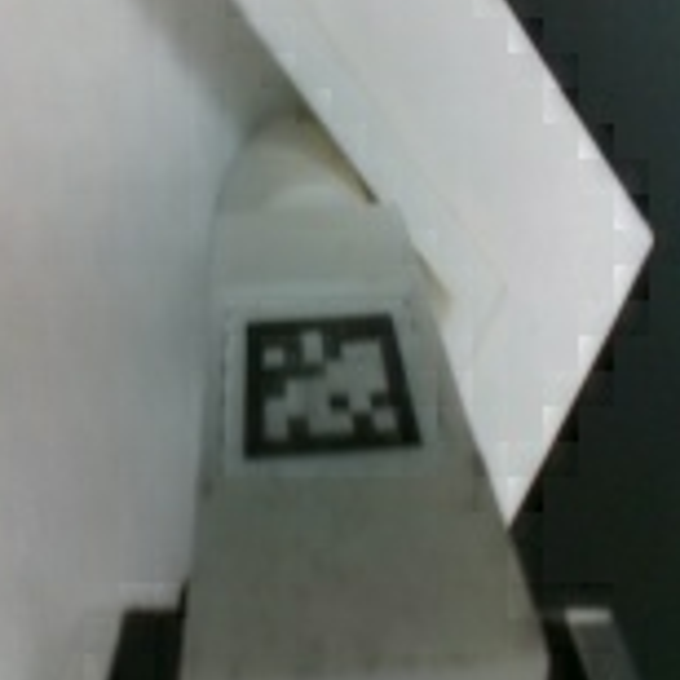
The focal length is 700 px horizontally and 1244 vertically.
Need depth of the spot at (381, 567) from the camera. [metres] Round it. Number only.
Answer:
0.07
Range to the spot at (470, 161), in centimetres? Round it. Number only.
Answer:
12
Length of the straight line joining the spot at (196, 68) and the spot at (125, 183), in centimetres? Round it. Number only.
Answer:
2
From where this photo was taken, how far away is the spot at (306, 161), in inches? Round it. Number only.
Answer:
5
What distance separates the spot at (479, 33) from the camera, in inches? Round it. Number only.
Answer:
5
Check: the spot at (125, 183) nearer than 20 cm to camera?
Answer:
Yep
